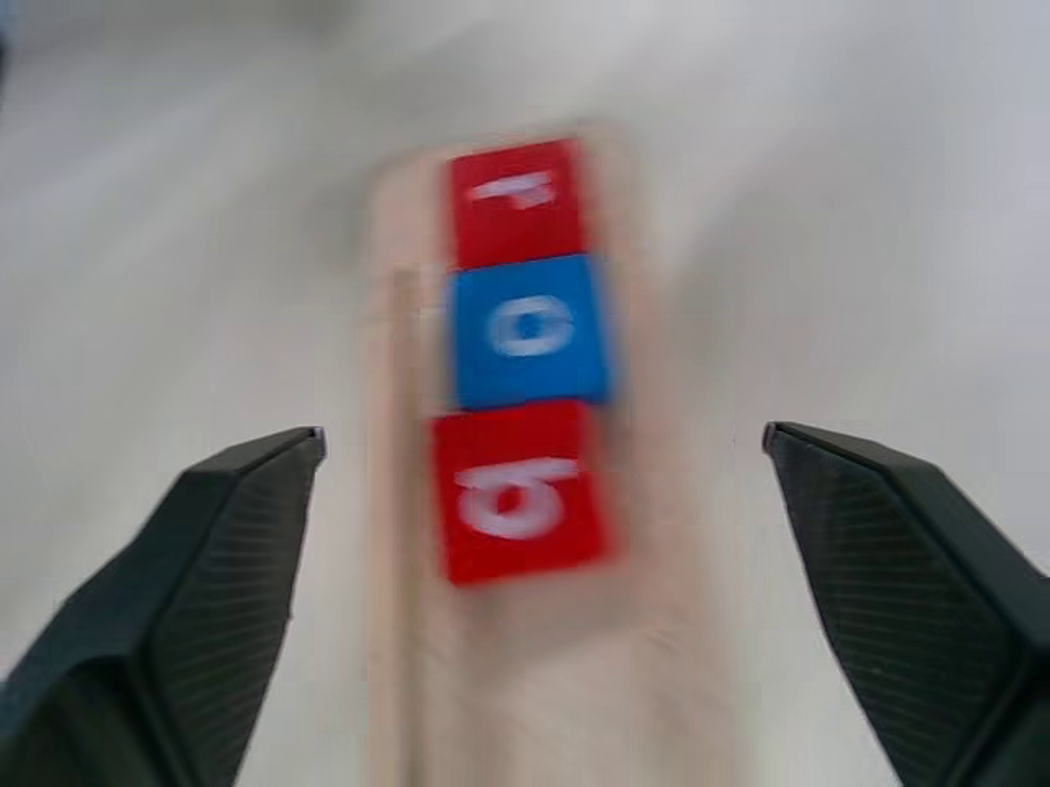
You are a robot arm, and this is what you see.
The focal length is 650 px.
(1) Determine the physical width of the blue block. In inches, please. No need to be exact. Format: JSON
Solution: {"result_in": 1}
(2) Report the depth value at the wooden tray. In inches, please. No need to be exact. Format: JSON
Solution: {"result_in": 5}
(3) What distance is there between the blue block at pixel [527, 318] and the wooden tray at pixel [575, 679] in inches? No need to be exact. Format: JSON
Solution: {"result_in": 3}
